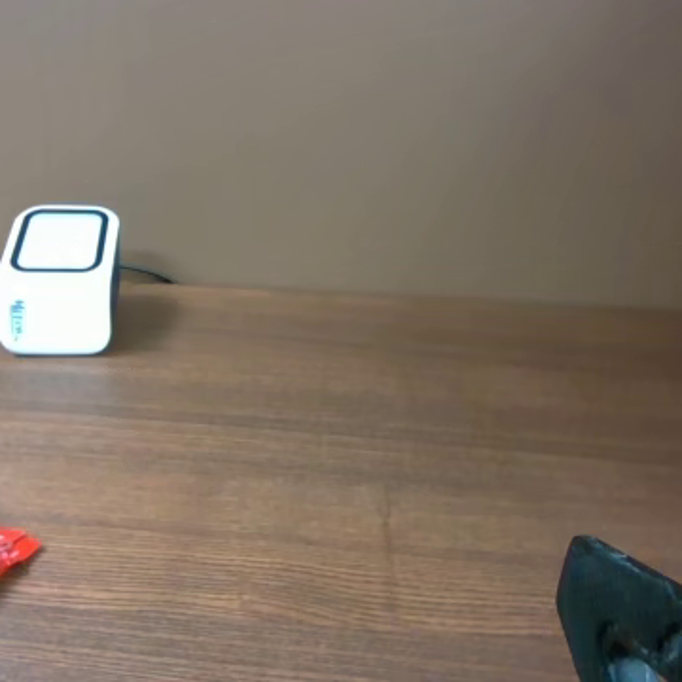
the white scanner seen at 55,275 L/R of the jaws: left
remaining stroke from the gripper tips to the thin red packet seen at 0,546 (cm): 16.3
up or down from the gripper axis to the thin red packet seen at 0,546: down
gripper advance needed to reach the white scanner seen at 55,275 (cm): 38.1
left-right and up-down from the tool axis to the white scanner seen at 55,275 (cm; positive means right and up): (-16.3, -8.2)
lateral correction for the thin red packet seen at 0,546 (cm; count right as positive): -13.2
